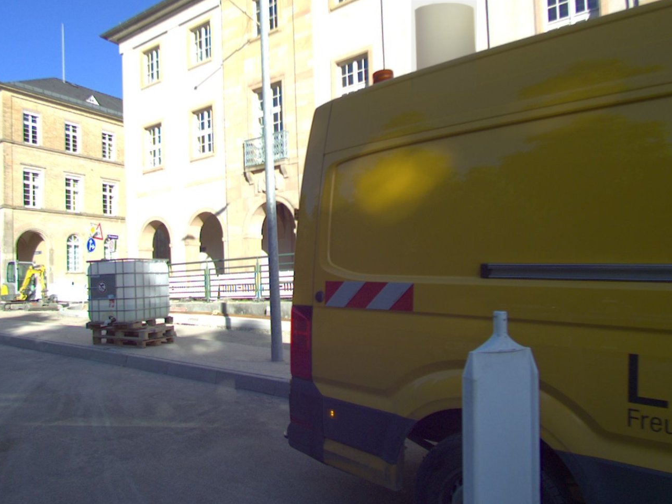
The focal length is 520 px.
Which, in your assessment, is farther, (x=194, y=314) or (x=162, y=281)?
(x=194, y=314)

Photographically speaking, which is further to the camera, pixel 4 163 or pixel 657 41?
pixel 4 163

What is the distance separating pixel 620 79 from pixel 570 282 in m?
0.82

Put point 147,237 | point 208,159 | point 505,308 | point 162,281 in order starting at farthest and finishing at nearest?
point 147,237
point 208,159
point 162,281
point 505,308

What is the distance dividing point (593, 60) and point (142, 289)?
762 centimetres

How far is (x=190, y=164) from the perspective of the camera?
22.4 meters

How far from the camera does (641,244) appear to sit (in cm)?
217

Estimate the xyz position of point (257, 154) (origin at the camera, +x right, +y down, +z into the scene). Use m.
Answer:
(-3.12, -3.70, 20.26)

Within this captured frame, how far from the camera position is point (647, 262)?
7.06 feet

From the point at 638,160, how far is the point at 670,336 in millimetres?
658

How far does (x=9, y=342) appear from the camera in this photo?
9748mm

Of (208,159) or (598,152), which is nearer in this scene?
(598,152)

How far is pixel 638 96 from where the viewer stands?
2.23 metres

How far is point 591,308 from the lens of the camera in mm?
2226

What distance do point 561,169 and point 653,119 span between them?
1.14 feet

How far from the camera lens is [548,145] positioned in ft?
7.82

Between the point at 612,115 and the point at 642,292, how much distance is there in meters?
0.70

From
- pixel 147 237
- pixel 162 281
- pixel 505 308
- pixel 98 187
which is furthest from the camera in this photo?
pixel 98 187

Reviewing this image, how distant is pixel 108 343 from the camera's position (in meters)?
8.93

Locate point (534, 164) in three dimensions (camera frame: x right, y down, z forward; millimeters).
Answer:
(851, -368, 2408)

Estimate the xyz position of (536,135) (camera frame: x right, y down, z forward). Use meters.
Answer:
(0.86, -0.49, 2.43)

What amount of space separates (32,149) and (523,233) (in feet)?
122

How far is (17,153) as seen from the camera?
31.7 m
